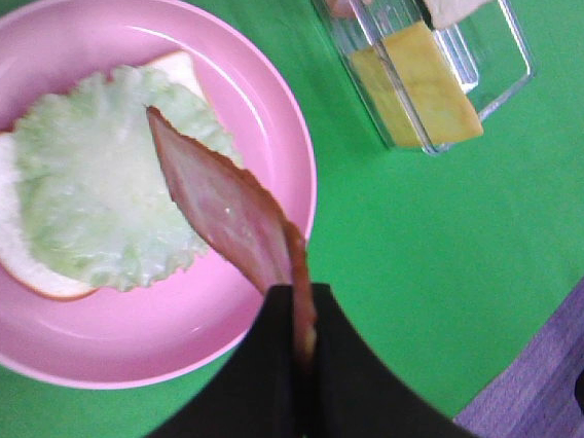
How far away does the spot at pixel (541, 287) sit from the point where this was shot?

47.5 cm.

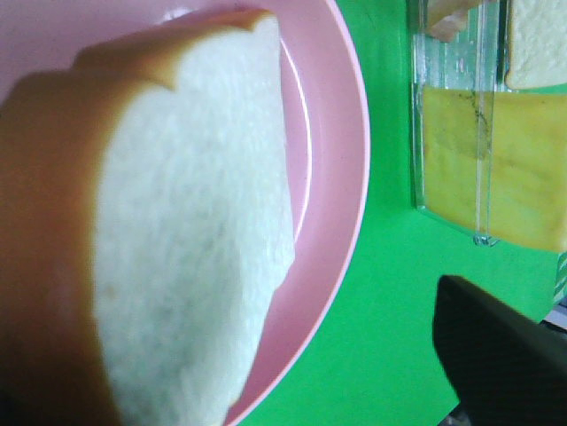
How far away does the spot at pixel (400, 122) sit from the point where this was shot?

25.5 cm.

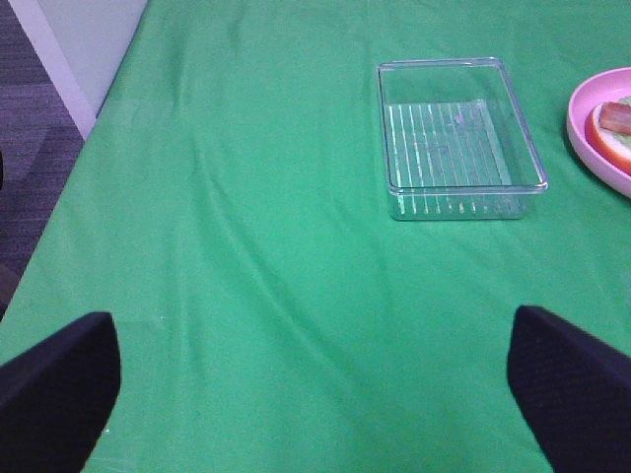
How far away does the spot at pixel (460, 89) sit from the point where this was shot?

55.4 cm.

